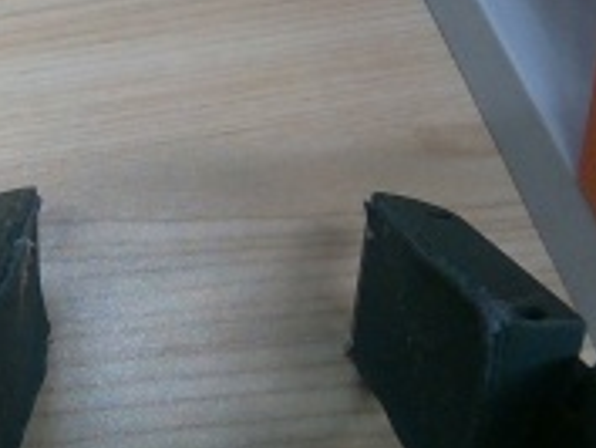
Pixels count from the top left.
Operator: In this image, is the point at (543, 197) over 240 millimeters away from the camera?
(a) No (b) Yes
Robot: a
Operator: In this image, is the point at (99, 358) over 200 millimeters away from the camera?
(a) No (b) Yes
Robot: a
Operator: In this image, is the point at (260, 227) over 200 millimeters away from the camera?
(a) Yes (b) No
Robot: b
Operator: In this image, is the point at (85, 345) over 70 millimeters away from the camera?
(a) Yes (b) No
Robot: a
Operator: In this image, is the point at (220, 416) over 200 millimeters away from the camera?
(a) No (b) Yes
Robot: a
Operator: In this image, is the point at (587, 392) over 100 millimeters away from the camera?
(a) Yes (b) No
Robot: b
